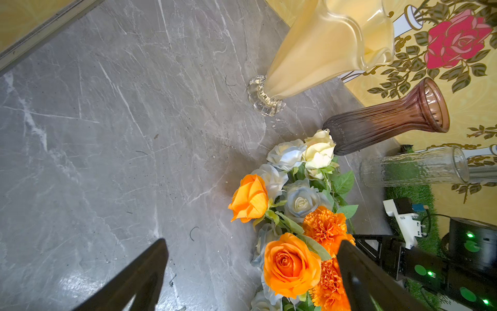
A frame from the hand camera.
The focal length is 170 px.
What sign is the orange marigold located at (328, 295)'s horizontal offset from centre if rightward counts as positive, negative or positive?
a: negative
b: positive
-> b
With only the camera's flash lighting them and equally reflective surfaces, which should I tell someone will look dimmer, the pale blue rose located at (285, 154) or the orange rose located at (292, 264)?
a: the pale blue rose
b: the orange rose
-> a
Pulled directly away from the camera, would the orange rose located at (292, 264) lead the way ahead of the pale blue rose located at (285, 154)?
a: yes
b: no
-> b
